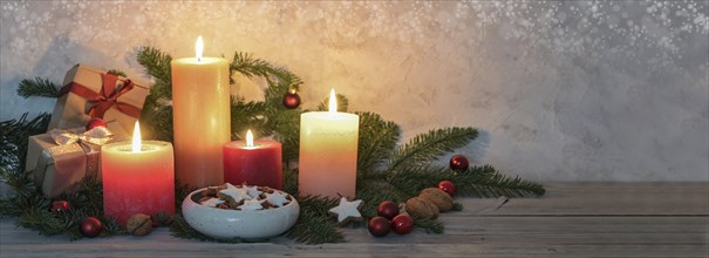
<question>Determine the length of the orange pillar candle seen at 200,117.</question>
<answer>0.18 m</answer>
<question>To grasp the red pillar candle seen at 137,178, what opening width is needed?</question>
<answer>0.08 m</answer>
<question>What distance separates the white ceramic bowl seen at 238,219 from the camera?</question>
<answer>1.54 m</answer>
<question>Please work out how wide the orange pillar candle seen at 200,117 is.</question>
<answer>0.07 m</answer>
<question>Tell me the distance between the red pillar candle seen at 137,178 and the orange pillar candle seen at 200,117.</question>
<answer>0.14 m</answer>
